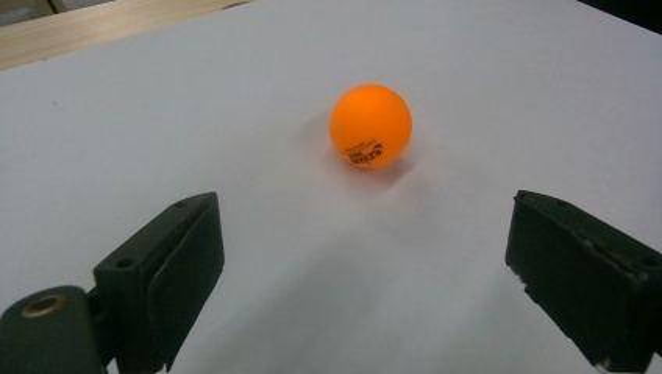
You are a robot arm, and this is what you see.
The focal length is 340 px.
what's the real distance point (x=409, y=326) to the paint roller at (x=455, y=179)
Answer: The camera can't see the paint roller from here.
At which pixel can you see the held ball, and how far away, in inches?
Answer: The camera can't see the held ball from here.
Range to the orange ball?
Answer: It's roughly 5.8 inches from the lens.
